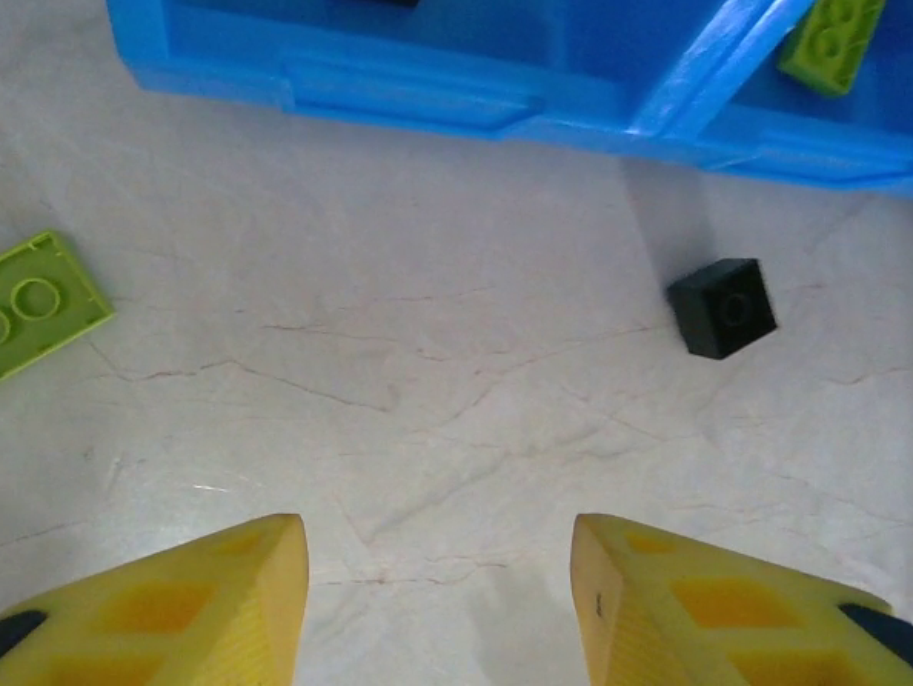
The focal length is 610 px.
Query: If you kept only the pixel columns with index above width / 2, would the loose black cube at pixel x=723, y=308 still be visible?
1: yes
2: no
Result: 1: yes
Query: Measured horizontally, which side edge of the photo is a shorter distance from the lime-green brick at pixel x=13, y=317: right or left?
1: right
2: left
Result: 2: left
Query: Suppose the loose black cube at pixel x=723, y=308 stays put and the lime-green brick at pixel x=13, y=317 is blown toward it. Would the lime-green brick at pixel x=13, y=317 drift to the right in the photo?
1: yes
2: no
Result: 1: yes
